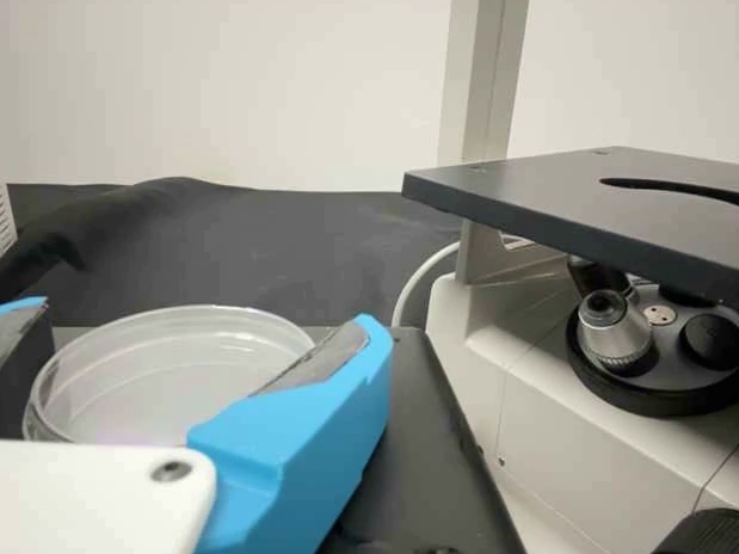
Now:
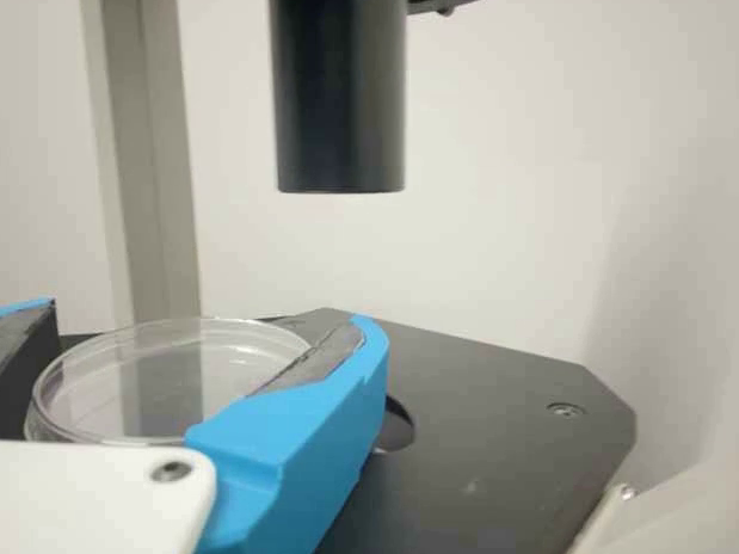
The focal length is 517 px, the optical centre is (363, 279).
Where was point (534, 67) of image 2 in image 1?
out of view
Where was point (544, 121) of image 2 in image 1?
out of view
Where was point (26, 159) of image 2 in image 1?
[246, 68]
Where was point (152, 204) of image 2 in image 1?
[488, 70]
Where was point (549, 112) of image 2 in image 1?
out of view
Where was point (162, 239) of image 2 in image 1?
[488, 104]
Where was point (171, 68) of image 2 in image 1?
out of view
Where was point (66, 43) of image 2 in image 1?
out of view
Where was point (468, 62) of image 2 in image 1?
out of view
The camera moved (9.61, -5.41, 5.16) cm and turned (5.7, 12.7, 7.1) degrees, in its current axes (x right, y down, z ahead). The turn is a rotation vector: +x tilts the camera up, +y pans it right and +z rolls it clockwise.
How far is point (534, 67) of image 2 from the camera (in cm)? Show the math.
Match in image 1: out of view, so can't triangulate
Depth by eye ≈ 47.5 cm
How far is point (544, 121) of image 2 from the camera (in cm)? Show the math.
Match in image 1: out of view, so can't triangulate
Depth by eye ≈ 47.8 cm
